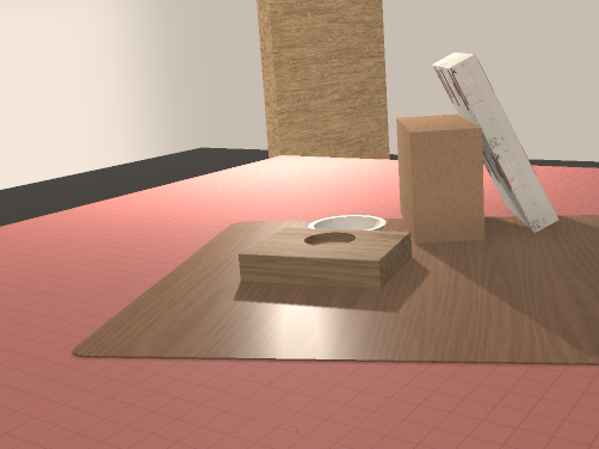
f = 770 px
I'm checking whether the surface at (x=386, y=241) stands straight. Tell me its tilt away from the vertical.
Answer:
90 degrees
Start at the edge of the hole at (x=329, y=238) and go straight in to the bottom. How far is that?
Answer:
0.5 cm
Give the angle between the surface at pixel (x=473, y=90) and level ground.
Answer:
90 degrees
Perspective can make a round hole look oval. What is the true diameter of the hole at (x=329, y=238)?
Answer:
4.1 cm
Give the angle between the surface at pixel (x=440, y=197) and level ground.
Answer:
90 degrees
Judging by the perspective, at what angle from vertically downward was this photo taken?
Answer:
77 degrees
